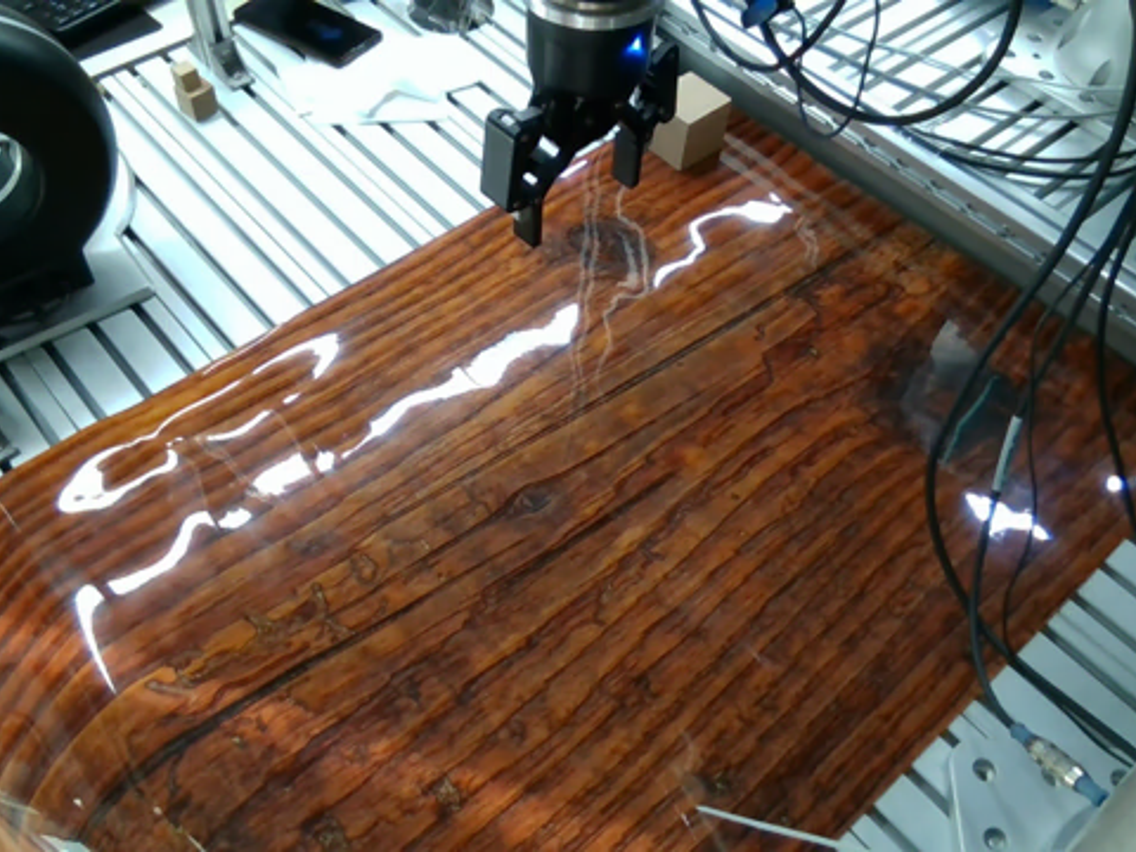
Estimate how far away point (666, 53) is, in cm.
68.9
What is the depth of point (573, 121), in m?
0.664
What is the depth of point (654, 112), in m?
0.729
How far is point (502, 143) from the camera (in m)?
0.647
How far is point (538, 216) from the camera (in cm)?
70.4
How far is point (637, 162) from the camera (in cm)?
74.3
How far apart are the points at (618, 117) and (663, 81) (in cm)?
4.1
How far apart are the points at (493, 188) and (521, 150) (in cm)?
3.7
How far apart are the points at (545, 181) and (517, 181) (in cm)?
2.7
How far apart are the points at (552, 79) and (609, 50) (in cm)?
3.9
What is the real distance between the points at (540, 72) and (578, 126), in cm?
4.2
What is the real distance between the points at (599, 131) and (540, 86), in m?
0.063
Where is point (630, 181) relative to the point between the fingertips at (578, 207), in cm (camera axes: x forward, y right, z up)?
1.2, 3.6, 2.0
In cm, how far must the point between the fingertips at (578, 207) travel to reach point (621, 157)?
4.6
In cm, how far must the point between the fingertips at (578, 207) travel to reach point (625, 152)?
4.9
